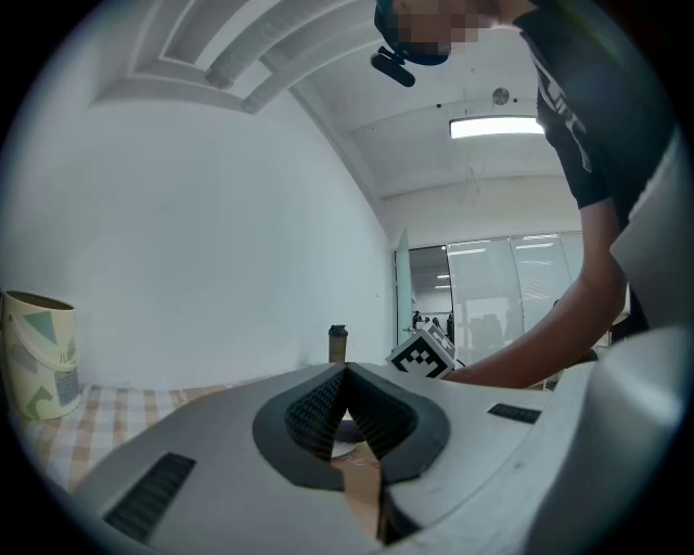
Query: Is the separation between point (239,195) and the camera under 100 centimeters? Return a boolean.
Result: True
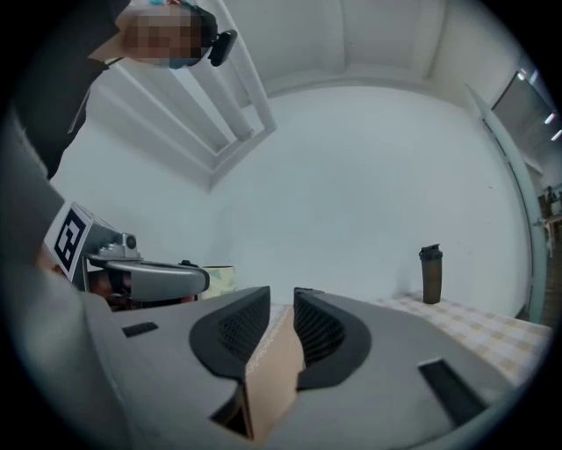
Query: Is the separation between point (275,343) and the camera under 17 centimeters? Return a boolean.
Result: False
